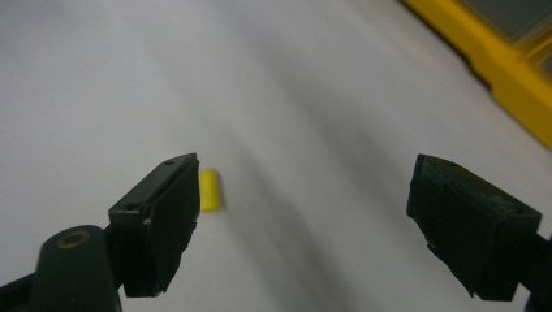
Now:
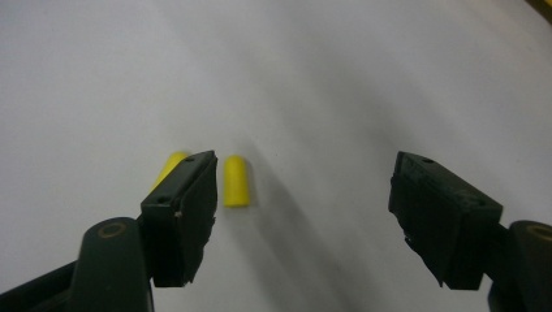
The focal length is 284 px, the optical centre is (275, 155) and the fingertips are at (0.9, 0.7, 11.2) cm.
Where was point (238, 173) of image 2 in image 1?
[209, 182]
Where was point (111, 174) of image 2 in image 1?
[103, 187]
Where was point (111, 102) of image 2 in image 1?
[103, 125]
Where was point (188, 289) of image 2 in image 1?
[162, 297]
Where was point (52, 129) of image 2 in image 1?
[51, 149]
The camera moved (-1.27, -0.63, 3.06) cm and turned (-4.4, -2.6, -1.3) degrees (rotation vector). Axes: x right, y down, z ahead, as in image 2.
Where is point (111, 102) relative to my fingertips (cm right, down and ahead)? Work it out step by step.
In image 1: (103, 125)
Lens distortion: small
Without the rotation = (103, 125) rotated by (4.4, 2.6, 1.3) degrees = (119, 100)
Disparity in x = 119 - 111 = 8 px, too small to triangulate
Depth ≈ 15.0 cm
Right of the camera ≈ -8.8 cm
Down from the camera ≈ -2.9 cm
Offset = (right, down, depth) - fingertips = (-8.8, -2.9, 15.0) - (0.9, 0.7, 11.2) = (-9.7, -3.6, 3.8) cm
Would closing now pinch that exact spot? no
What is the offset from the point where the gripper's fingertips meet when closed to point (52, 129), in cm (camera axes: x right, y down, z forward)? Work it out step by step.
In image 1: (51, 149)
Lens distortion: small
Without the rotation = (51, 149) rotated by (4.4, 2.6, 1.3) degrees = (71, 123)
Disparity in x = 71 - 52 = 19 px
Pixels from centre = 71 - 275 = -204 px
Depth = (focal length × move right - pixels from centre × move ahead) / disparity = (284 × (-1.27) - (-204) × 3.06) / 19 = (-360.68 - (-624.24)) / 19 = 263.56 / 19 = 13.9 cm
Right of the camera ≈ -11.1 cm
Down from the camera ≈ -1.3 cm
Offset = (right, down, depth) - fingertips = (-11.1, -1.3, 13.9) - (0.9, 0.7, 11.2) = (-12.0, -2.0, 2.7) cm
Would closing now pinch that exact spot? no
